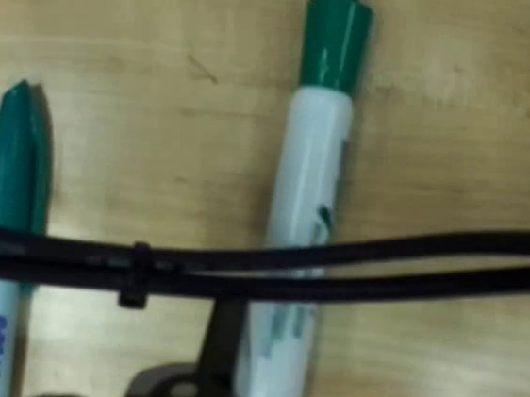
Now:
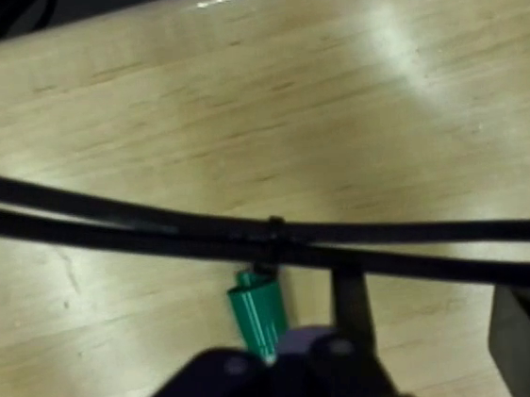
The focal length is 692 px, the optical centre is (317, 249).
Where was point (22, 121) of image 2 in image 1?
out of view
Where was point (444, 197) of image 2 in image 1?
out of view
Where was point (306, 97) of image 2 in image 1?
out of view
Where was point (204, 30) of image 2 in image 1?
out of view
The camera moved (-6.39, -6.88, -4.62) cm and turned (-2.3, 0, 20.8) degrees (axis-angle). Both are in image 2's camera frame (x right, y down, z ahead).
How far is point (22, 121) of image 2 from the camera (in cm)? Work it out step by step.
In image 1: out of view, so can't triangulate
Estimated depth ≈ 23.2 cm
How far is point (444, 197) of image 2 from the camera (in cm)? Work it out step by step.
In image 1: out of view, so can't triangulate
Estimated depth ≈ 23.5 cm
